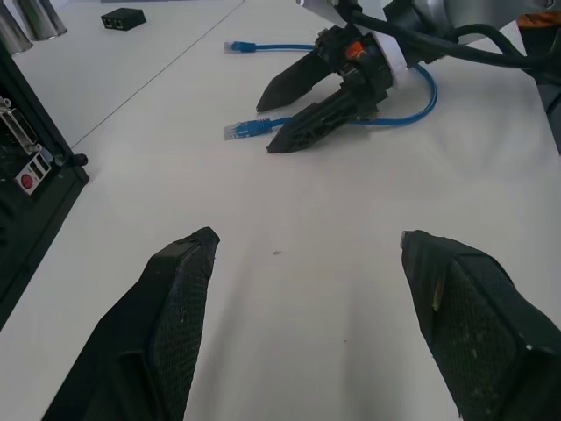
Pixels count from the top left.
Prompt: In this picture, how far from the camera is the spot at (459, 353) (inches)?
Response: approx. 2.8 in

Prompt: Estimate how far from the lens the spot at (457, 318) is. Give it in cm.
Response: approx. 7.1 cm

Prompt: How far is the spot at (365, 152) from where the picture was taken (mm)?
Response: approx. 255 mm

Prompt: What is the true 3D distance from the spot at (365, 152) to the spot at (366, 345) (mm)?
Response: approx. 145 mm

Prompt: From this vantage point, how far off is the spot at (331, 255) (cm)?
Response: approx. 19.5 cm

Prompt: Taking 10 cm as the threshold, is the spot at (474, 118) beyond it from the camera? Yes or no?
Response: yes

